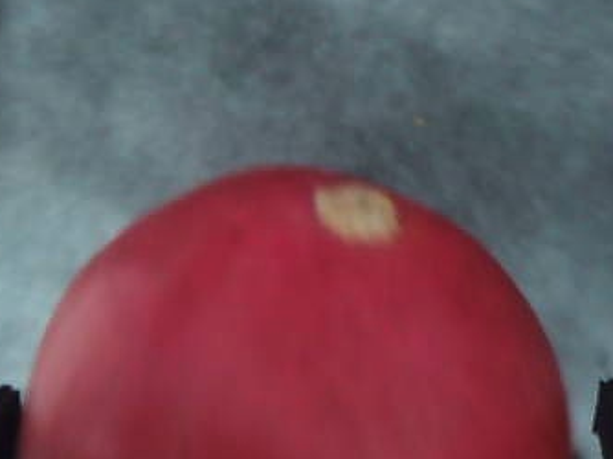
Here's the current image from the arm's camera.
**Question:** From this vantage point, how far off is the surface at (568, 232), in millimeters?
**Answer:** Its depth is about 145 millimeters.

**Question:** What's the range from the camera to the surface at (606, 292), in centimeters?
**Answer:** I'd say 15 centimeters.

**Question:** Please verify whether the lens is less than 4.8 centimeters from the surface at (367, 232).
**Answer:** No

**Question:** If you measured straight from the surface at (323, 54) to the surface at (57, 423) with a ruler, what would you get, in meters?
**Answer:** 0.08 meters or so.

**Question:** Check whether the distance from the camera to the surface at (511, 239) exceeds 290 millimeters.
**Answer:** No

